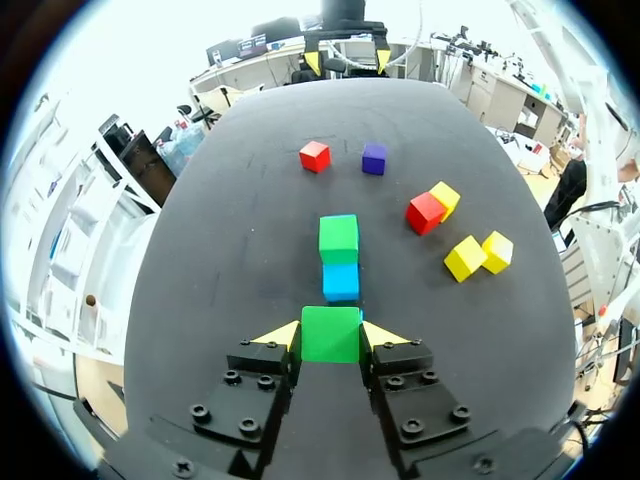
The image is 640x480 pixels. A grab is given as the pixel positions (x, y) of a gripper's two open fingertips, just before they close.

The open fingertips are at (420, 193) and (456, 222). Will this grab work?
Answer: Yes

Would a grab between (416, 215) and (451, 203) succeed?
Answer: No

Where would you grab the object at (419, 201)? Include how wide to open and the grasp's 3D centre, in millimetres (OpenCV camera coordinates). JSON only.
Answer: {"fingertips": [[408, 193], [455, 233]], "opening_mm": 76, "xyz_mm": [121, -38, 228]}

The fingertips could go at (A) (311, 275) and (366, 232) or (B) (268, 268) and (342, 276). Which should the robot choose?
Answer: A

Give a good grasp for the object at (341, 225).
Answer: [[311, 264], [369, 263]]

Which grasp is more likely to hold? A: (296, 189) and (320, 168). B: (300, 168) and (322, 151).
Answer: B

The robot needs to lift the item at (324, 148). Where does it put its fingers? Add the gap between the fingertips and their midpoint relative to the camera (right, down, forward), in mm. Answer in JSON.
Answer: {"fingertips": [[295, 172], [336, 151]], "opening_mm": 70, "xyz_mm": [-20, -121, 289]}

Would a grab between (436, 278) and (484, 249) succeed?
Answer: No

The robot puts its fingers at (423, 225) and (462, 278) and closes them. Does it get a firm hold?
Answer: No

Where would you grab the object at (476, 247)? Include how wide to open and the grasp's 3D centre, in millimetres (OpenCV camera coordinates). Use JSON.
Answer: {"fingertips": [[441, 237], [482, 287]], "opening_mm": 74, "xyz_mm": [144, 19, 194]}

